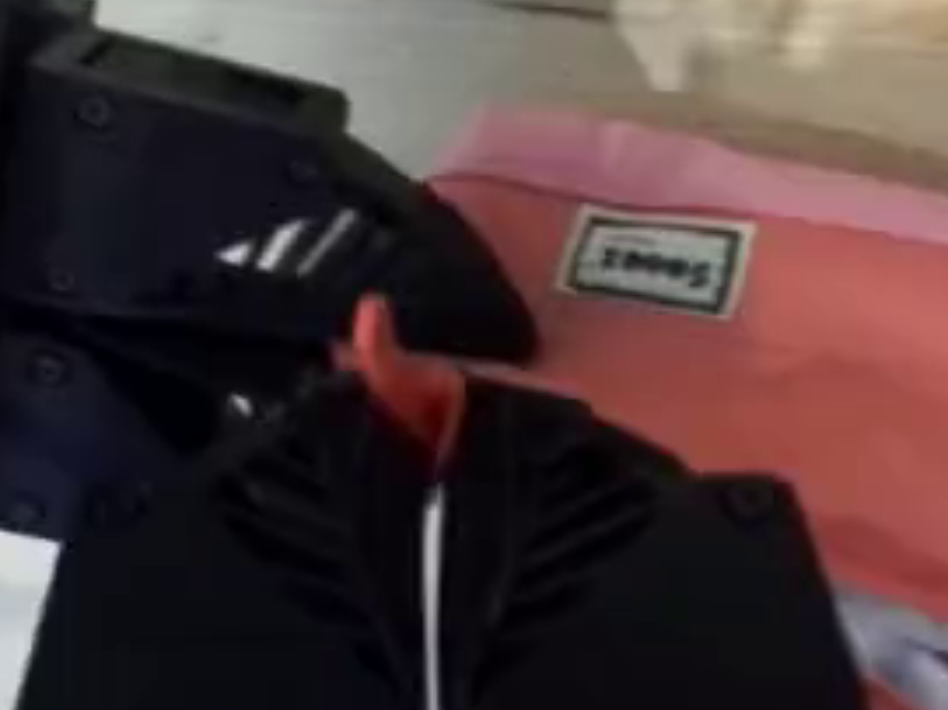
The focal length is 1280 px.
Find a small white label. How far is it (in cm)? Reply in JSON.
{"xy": [662, 260], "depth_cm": 25.2}
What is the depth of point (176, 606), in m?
0.131
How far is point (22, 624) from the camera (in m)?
0.478
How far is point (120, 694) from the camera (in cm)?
12.0
